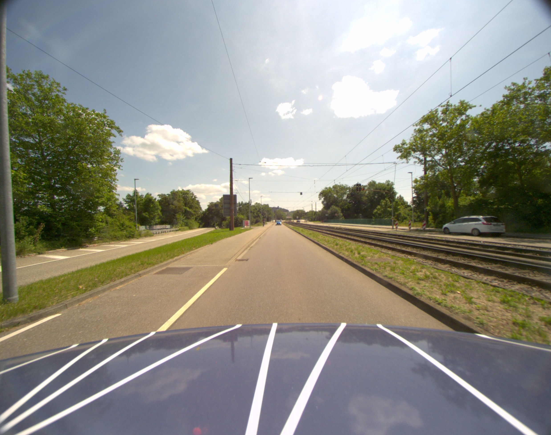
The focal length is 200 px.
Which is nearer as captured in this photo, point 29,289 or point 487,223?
point 29,289

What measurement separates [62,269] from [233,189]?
2373cm

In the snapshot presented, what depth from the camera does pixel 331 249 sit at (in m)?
9.34

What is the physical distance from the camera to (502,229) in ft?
51.6

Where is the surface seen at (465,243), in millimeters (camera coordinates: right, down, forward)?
(10638, 1450, 11330)

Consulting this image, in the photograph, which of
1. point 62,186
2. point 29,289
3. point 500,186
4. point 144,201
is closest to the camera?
point 29,289

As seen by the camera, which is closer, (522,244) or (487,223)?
(522,244)

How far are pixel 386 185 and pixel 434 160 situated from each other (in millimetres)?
53457

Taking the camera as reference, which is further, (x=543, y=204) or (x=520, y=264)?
(x=543, y=204)

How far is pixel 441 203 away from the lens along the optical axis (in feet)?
88.0

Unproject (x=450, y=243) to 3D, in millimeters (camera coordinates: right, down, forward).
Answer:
(9988, 1482, 11556)

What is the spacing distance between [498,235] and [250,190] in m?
29.3

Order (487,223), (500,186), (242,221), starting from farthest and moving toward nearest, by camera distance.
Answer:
1. (242,221)
2. (500,186)
3. (487,223)

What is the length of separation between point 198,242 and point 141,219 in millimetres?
28010

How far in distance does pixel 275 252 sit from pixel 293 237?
8106 mm

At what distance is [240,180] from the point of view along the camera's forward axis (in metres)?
31.4

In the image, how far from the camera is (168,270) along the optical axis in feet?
23.0

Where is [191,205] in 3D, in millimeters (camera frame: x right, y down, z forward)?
(-29035, -3957, 70530)

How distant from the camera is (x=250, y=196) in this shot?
34.5 meters

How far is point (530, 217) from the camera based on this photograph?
685 inches

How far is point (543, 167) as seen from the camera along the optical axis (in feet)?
58.4

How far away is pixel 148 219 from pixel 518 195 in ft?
157

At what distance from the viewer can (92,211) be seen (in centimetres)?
1856
